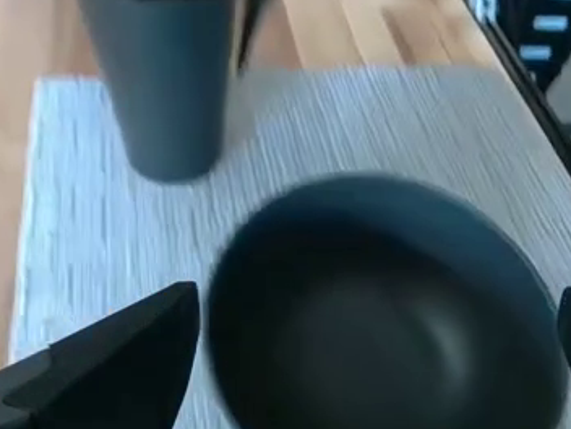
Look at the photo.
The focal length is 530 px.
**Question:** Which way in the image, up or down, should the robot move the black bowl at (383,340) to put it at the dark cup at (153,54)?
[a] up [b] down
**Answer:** a

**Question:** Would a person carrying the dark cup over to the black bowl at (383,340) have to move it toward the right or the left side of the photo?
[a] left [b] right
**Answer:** b

